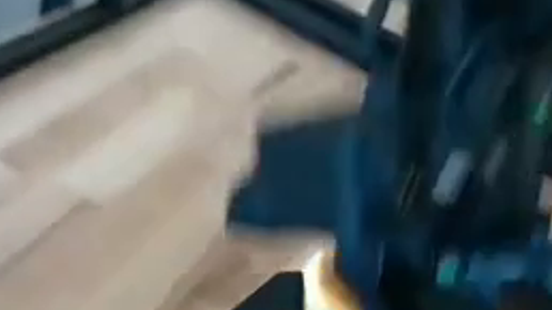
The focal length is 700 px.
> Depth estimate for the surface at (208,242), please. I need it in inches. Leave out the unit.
20
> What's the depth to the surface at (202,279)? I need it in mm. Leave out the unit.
472
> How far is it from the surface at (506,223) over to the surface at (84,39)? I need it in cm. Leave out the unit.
50
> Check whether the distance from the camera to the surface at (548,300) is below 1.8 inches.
no
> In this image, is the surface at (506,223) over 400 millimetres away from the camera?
no
